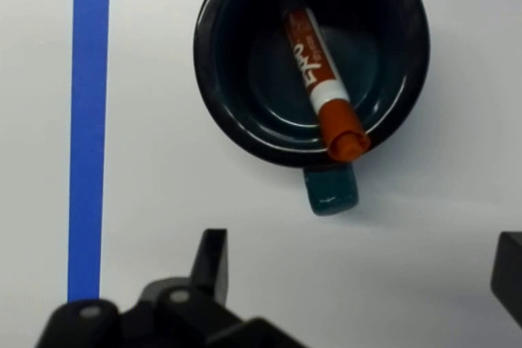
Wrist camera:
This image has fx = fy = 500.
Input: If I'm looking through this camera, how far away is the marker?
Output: 209 mm.
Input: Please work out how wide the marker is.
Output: 17 mm.
